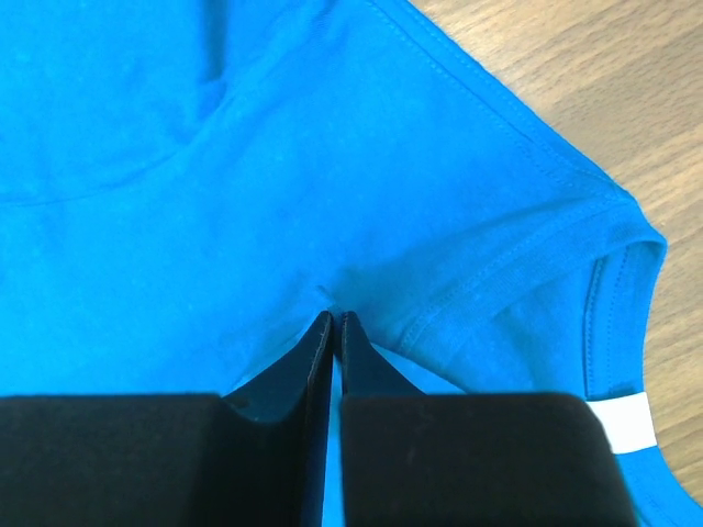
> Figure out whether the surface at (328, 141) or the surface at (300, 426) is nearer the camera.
the surface at (300, 426)
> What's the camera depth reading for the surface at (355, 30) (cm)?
15.0 cm
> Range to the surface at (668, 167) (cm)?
15.7 cm
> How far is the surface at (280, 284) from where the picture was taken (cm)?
17.1 cm
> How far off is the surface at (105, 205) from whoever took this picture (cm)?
16.8 cm
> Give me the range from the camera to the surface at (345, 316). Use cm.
15.7 cm
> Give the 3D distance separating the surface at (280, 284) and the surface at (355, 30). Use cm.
9.7 cm
